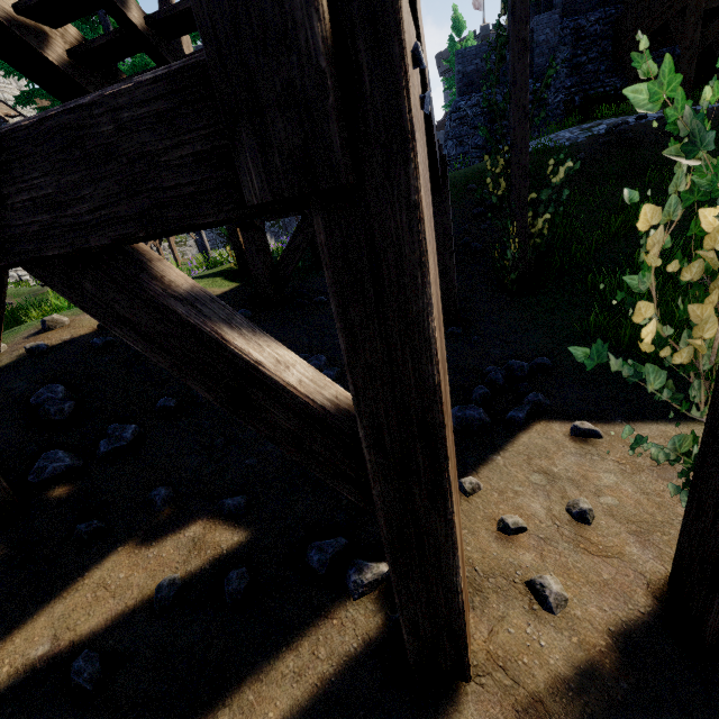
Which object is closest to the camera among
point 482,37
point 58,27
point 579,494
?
point 579,494

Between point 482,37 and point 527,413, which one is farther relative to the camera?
point 482,37

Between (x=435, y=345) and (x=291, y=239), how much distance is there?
5.73m

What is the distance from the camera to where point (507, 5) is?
555 centimetres

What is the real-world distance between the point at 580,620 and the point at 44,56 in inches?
218

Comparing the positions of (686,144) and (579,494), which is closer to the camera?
(686,144)

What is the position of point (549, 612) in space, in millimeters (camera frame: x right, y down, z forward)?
(1014, 1350, 1915)

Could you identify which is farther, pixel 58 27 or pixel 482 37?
pixel 482 37

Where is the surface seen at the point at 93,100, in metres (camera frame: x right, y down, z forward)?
(-0.74, -0.72, 0.99)

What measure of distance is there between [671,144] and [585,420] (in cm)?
266

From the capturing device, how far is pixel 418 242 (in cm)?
90

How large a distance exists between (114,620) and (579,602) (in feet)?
8.52

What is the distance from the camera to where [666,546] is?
2.16m

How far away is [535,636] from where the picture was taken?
1.83m

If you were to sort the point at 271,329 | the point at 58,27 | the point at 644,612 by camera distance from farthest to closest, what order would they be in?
the point at 271,329 > the point at 58,27 > the point at 644,612

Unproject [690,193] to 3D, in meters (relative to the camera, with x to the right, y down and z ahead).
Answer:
(1.28, -0.64, 1.39)

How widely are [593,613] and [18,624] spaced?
3166mm

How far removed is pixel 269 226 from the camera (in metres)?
38.8

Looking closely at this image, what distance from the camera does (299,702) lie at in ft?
5.49

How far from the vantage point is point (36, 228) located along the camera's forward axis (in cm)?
122

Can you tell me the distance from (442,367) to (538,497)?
2.05 metres

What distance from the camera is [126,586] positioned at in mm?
2225

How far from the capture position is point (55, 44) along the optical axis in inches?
121
